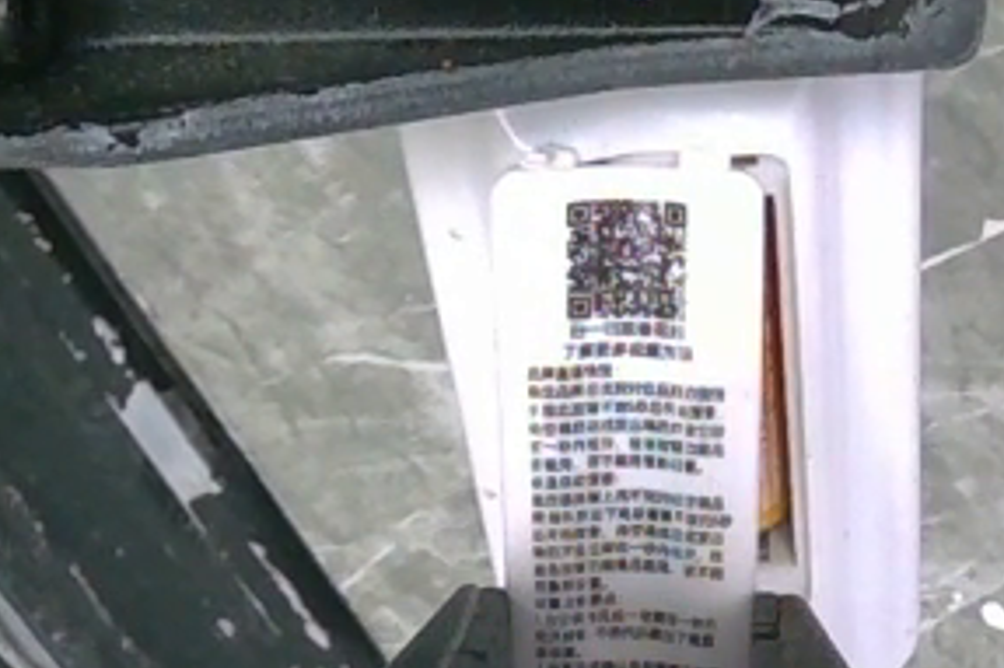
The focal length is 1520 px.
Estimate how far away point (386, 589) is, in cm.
35.7
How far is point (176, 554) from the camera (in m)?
0.354
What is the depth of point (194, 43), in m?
0.117
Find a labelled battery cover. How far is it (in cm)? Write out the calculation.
Location: (624, 250)
Edge pixels: (502, 452), (760, 452)
Apparent size = 760 - 502 = 258 px
Physical size ≈ 2.4 cm
Distance = focal length * physical size / apparent size = 1520 * 2.4 / 258 = 14.1 cm
